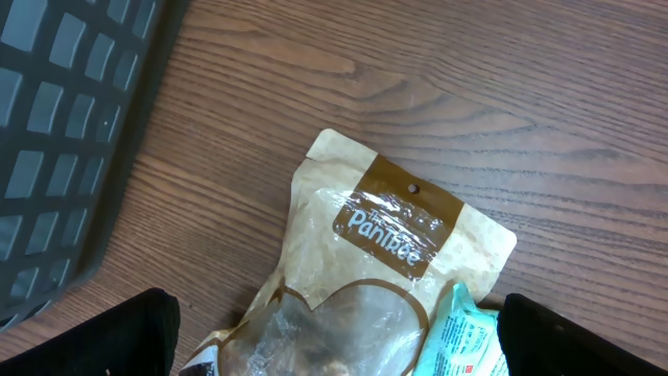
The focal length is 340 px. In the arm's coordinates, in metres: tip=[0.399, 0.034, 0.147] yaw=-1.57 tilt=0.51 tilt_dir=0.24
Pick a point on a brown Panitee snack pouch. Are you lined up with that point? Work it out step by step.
Brown Panitee snack pouch: pixel (388, 240)
Going straight down, the gripper lands at: (358, 248)
Offset right in the picture: about 0.019 m
Offset up in the picture: about 0.005 m
Picture right, in the arm's axes = (cos(yaw), sin(yaw)) = (cos(-1.57), sin(-1.57)) = (0.001, -1.000)
Picture up, in the arm's axes = (-sin(yaw), cos(yaw)) = (1.000, 0.001)
Move = offset right * picture right + offset up * picture up = 0.019 * (0.001, -1.000) + 0.005 * (1.000, 0.001) = (0.005, -0.019) m
Target = tip + move = (0.399, 0.034) + (0.005, -0.019) = (0.404, 0.015) m
Length of the move = sqrt(0.005^2 + (-0.019)^2) = 0.01965 m
Lined up (within 0.02 m)? 0.01965 < 0.02, so yes
